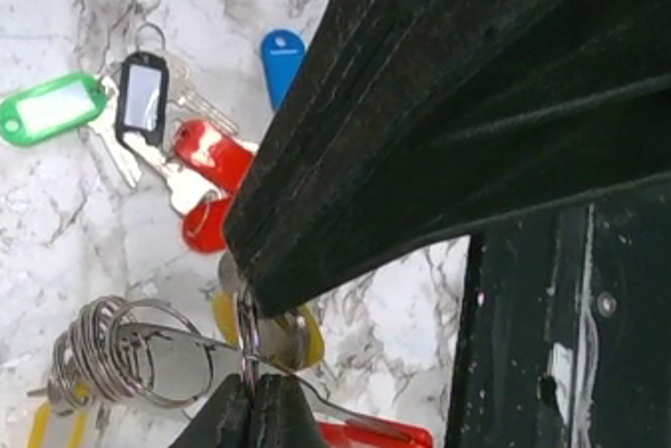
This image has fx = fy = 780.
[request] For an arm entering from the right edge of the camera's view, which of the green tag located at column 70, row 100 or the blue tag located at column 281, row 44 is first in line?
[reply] the blue tag
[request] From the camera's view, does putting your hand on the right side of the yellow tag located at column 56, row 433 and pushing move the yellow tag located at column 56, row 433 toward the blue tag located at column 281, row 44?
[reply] no
